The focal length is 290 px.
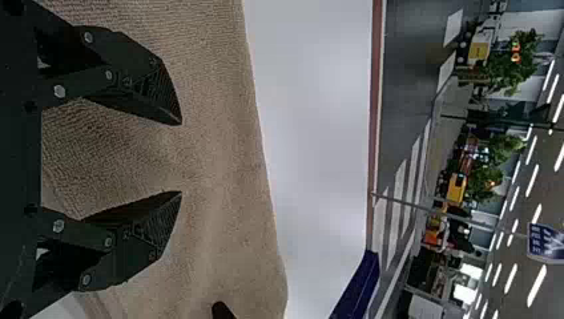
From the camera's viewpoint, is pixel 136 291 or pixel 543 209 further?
pixel 543 209

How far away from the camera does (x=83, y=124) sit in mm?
152

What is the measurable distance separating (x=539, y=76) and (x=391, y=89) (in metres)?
7.657

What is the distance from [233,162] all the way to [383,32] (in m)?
3.157

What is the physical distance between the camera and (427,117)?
5690mm

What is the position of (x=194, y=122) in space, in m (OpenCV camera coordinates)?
(-0.070, -0.028, 0.231)

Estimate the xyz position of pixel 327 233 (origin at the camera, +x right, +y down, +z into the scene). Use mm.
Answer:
(83, 136, 521)

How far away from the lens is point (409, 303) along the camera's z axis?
7810 mm

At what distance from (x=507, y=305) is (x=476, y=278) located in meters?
1.754

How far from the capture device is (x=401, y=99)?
3912mm

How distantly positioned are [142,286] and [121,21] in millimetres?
189

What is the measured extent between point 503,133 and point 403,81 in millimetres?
7128

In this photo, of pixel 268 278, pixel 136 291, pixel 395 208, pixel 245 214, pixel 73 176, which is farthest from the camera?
pixel 395 208

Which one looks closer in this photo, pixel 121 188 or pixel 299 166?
pixel 121 188

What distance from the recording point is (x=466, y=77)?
24.818 ft

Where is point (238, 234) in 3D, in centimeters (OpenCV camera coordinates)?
(-4.5, 7.9, 30.0)

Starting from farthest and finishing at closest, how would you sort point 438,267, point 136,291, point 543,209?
point 438,267, point 543,209, point 136,291

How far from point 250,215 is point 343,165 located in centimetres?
25.9

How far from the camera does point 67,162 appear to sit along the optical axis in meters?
0.150

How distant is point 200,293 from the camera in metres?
0.274

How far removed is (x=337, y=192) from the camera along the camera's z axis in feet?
1.696

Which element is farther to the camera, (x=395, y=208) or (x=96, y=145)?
(x=395, y=208)

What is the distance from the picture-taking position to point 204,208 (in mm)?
254
